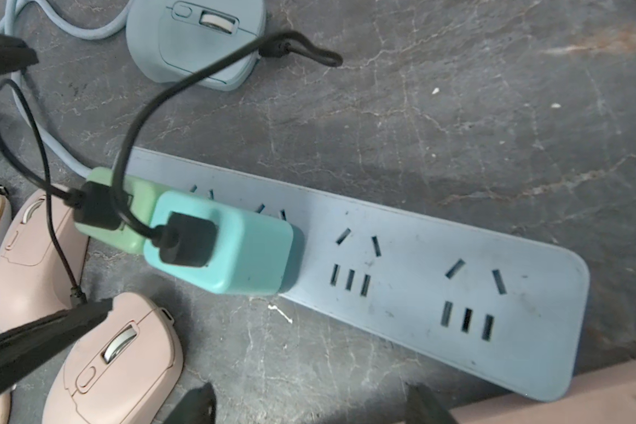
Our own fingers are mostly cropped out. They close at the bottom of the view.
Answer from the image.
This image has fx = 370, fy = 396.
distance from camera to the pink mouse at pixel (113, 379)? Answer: 18.4 centimeters
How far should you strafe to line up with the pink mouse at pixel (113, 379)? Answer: left 9.9 centimeters
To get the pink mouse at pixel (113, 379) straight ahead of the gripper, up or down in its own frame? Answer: down
